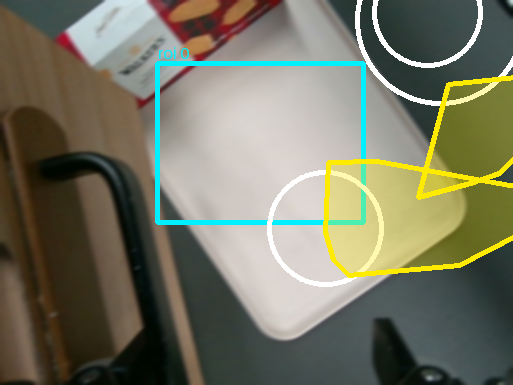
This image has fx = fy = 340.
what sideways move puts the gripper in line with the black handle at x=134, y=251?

2 inches left

